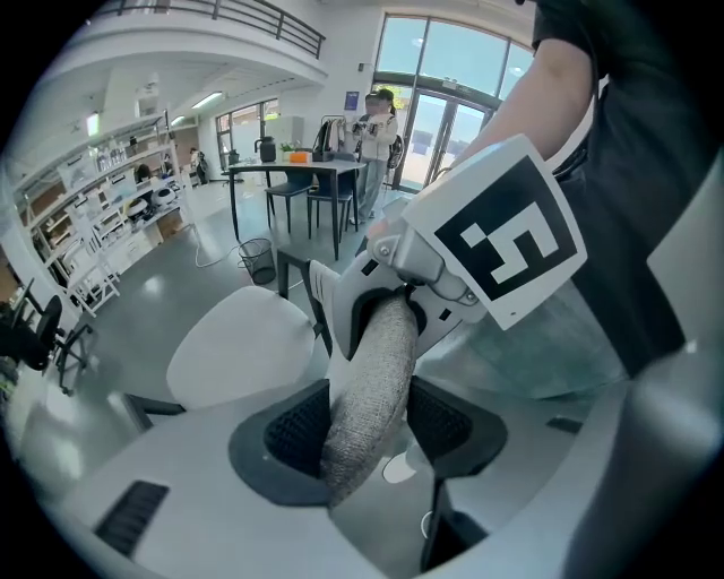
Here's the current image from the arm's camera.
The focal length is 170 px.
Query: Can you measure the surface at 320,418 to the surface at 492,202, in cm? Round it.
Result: Approximately 13cm.
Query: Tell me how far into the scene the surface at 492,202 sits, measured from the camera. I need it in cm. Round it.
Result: About 7cm from the camera.
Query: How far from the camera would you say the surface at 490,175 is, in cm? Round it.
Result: Maybe 6cm.
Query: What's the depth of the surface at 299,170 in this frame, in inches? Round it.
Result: It's roughly 41in from the lens.
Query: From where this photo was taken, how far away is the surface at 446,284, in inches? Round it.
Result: Roughly 5in.
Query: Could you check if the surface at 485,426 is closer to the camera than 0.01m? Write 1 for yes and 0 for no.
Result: 0
